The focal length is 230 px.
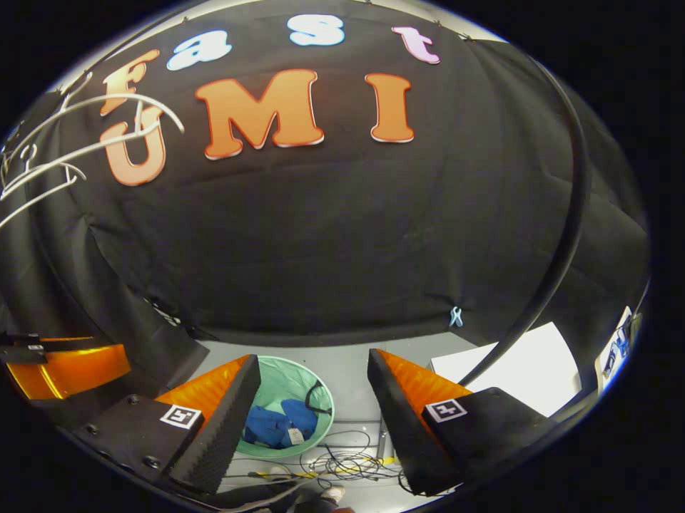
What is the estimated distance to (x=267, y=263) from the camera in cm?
83.0

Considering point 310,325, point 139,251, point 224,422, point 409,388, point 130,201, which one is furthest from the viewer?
point 310,325

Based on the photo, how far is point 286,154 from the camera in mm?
602

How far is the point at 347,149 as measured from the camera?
24.77 inches

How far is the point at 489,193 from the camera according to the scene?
786 millimetres

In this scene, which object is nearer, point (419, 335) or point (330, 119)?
point (330, 119)

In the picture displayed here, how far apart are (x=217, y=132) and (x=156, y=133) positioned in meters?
0.217

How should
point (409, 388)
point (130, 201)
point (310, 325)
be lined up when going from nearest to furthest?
point (409, 388) → point (130, 201) → point (310, 325)

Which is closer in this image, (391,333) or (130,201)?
(130,201)

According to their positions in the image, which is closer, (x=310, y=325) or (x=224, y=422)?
(x=224, y=422)

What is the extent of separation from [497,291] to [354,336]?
2.895 feet

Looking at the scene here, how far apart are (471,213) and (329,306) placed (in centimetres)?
78.8

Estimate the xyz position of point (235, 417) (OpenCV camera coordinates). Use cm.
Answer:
(-4.8, 9.1, 7.6)

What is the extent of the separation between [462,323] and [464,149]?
1.072 m

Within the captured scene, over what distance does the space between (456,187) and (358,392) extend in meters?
1.130

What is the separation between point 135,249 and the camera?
677mm

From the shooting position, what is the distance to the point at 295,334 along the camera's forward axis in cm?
113.8

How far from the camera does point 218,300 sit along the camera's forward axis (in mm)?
908

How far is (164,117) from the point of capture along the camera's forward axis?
16.11 inches

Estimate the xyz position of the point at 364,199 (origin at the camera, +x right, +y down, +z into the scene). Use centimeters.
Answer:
(7.9, -21.4, 74.3)

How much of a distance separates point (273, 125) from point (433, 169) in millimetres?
546

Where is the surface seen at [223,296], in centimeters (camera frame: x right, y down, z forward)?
(-52.0, 20.3, 89.8)

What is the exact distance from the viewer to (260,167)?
23.98 inches
